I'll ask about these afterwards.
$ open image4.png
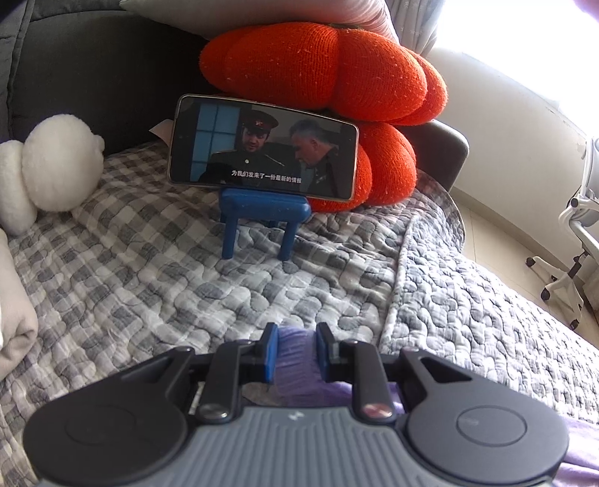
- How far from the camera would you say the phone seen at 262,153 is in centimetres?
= 21.5
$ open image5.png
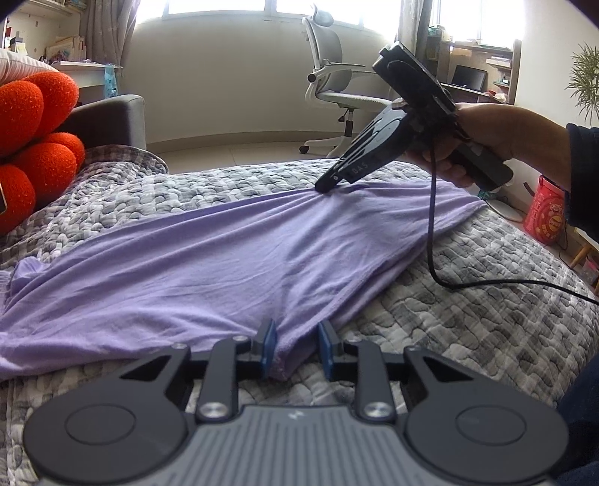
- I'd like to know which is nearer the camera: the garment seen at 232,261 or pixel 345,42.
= garment seen at 232,261
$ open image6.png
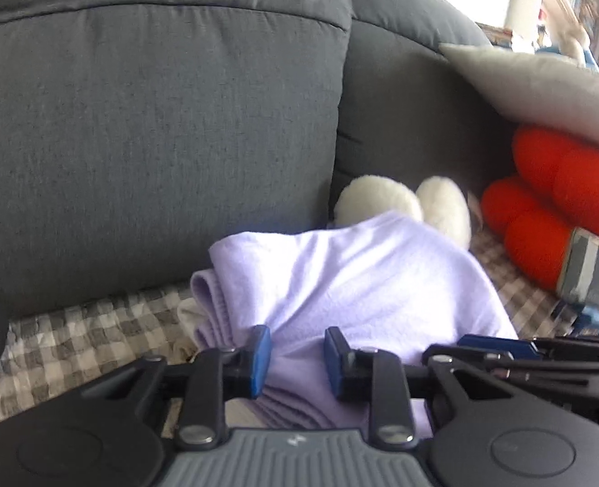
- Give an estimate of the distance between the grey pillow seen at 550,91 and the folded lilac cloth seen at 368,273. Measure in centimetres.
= 42.1
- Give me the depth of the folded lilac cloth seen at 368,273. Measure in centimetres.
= 20.7
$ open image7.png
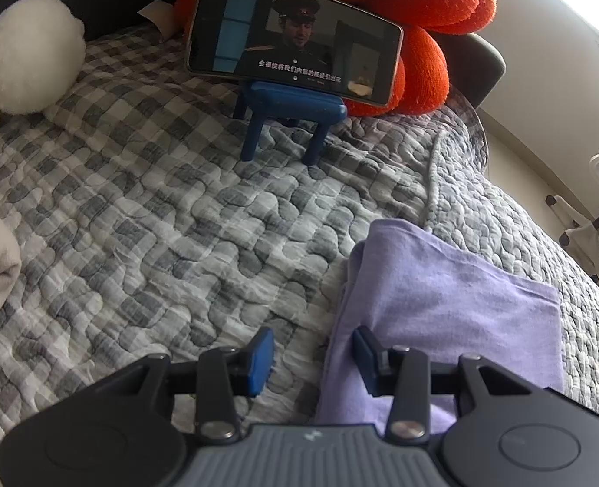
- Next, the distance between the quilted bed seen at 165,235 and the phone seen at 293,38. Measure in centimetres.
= 15.7
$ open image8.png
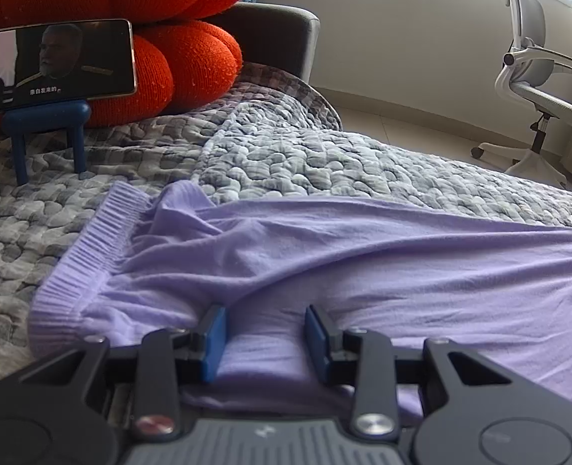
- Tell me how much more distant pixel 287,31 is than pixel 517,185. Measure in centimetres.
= 17.9
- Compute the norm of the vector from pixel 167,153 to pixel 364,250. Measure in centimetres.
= 17.9
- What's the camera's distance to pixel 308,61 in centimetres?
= 60.0
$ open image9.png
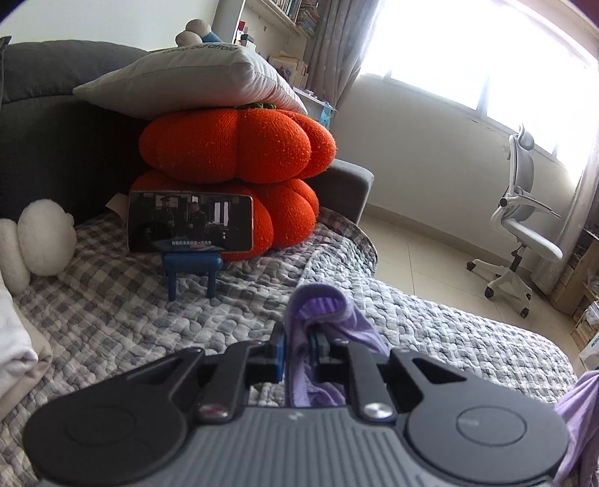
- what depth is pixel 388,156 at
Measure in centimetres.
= 188.0
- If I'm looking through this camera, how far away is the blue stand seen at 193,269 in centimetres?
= 32.0
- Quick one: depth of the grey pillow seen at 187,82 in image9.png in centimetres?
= 31.6
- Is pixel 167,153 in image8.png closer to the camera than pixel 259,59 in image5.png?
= Yes.
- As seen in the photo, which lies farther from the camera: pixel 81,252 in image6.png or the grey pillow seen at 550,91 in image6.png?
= grey pillow seen at 550,91 in image6.png
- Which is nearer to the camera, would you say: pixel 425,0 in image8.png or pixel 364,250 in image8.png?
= pixel 364,250 in image8.png
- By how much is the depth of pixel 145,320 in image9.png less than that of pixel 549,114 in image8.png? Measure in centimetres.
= 109.8
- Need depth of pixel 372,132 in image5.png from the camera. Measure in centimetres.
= 26.4
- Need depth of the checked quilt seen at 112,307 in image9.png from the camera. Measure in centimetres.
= 29.2
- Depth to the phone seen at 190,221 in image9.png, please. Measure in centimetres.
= 32.5
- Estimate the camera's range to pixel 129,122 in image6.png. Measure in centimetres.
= 25.5
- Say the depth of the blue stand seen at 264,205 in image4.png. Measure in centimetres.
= 21.3
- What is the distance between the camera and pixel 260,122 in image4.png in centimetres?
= 20.9
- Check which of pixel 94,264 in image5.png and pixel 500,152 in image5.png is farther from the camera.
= pixel 500,152 in image5.png
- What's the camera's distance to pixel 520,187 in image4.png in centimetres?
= 143.5
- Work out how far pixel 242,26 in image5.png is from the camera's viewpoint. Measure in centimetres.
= 142.6
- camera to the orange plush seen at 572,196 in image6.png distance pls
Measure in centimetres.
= 35.8
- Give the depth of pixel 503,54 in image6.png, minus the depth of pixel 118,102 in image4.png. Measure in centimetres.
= 9.8
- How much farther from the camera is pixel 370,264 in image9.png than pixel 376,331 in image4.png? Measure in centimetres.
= 45.5
